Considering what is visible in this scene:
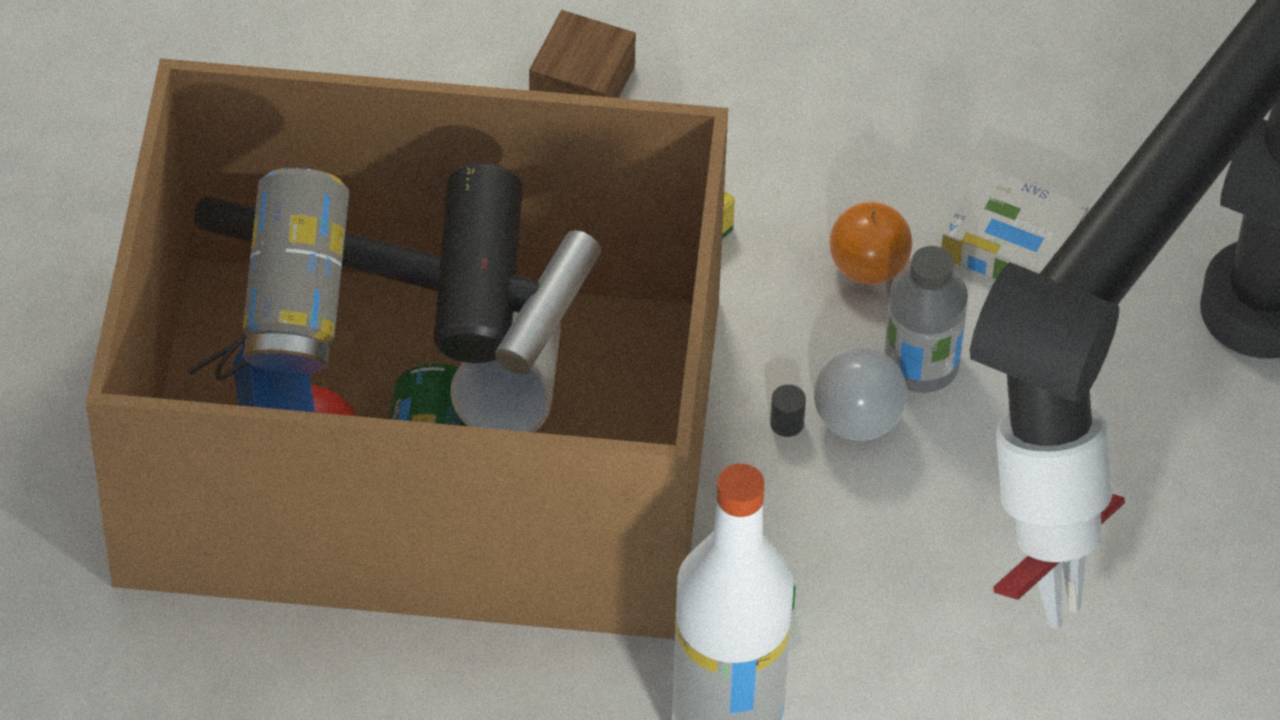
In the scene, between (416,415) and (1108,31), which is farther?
(1108,31)

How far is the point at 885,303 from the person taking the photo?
3335 mm

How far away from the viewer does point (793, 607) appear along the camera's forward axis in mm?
3171

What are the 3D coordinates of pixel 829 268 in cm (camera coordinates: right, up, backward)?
(14.0, 6.8, -335.3)

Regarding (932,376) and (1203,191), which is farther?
(932,376)

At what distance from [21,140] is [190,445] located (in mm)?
477

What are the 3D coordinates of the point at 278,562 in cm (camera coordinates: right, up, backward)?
(-24.9, -14.0, -312.9)

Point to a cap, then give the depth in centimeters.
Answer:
(787,410), 323.8 centimeters

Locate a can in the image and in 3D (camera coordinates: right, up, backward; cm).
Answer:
[477, 261], at (-11.2, 6.8, -311.5)

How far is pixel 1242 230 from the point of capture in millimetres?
3253

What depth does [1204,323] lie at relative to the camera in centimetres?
332.8

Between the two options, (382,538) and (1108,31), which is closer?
(382,538)

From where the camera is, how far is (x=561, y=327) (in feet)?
10.871

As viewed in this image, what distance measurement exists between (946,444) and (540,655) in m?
0.342

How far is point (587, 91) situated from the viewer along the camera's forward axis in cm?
340.4

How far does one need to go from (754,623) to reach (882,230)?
0.464 meters

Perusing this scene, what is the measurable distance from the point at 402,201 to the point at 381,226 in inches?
1.39

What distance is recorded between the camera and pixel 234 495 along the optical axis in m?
3.069

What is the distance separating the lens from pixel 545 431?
325.8 cm
